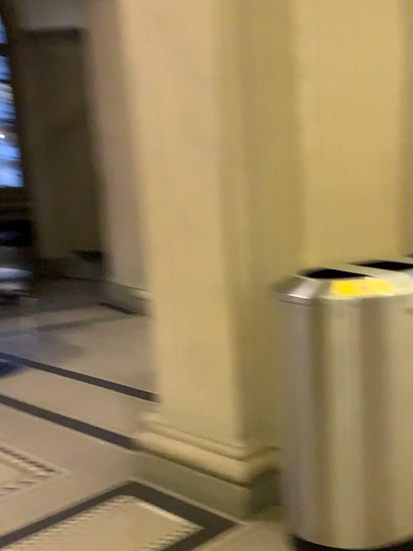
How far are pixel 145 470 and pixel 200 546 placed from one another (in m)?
0.69

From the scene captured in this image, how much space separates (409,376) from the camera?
2512mm

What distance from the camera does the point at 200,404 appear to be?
306 centimetres

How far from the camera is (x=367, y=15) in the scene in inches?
119

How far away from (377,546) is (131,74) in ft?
6.69

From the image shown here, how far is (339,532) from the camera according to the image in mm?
2462

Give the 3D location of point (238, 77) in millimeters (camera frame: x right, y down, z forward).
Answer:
(126, -758, 2885)

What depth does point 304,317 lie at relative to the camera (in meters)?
2.35

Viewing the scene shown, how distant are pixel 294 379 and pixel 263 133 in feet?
3.32

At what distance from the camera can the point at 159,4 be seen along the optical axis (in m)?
2.84

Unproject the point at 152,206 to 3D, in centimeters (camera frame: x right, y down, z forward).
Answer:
(-22, -28, 304)

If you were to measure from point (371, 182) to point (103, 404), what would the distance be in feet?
6.61

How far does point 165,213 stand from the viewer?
2.98 metres

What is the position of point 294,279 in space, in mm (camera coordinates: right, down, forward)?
(298, 12, 2488)

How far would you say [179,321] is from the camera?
9.93ft

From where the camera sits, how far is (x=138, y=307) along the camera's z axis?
3.27 m

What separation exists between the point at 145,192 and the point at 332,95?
850 mm
